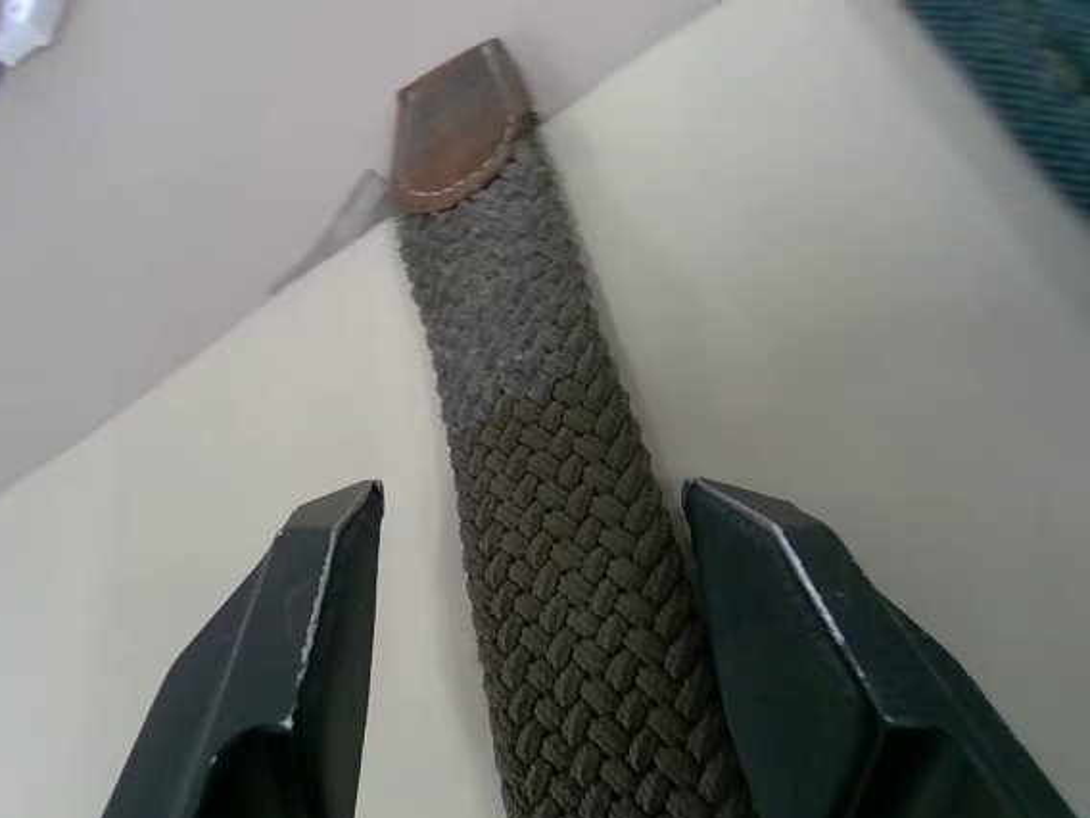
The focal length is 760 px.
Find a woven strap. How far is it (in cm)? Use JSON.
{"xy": [622, 782], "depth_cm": 8.0}
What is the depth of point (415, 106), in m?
0.15
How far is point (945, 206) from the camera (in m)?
0.10
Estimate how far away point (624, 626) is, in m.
0.09
